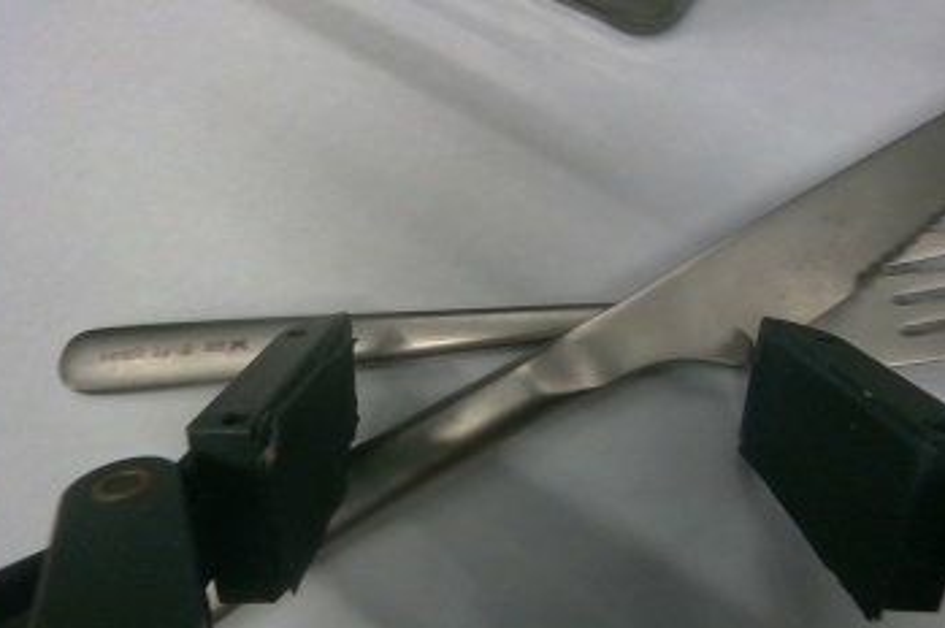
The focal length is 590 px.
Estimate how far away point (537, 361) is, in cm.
10.1
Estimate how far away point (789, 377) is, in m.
0.08
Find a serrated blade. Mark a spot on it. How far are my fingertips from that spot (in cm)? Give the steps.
Where the fingertips would meet: at (538, 358), depth ≈ 11.2 cm
Serrated blade: at (781, 272), depth ≈ 10.5 cm
Forward = object depth - fingertip depth = 10.5 - 11.2 = -0.7 cm
Right of the fingertips ≈ 4.3 cm
Down from the fingertips ≈ -1.6 cm
Straight-line distance = sqrt(forward^2 + right^2 + down^2) = sqrt((-0.7)^2 + 4.3^2 + (-1.6)^2) = 4.6 cm
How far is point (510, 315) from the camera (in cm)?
10.9
